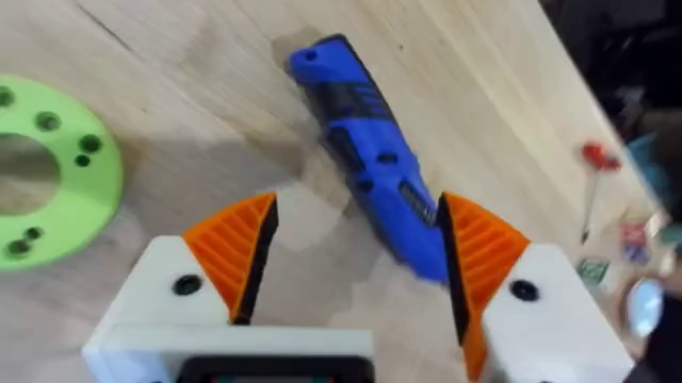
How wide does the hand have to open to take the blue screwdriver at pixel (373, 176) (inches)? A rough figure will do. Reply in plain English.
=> Edge to edge, the blue screwdriver at pixel (373, 176) spans 2 inches.
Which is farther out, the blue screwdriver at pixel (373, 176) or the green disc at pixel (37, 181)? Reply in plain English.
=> Depth comparison of the blue screwdriver at pixel (373, 176) and the green disc at pixel (37, 181): the farther is the blue screwdriver.
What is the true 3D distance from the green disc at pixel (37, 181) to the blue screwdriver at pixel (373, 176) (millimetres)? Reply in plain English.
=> As the crow flies, the green disc at pixel (37, 181) to the blue screwdriver at pixel (373, 176) is 186 millimetres.
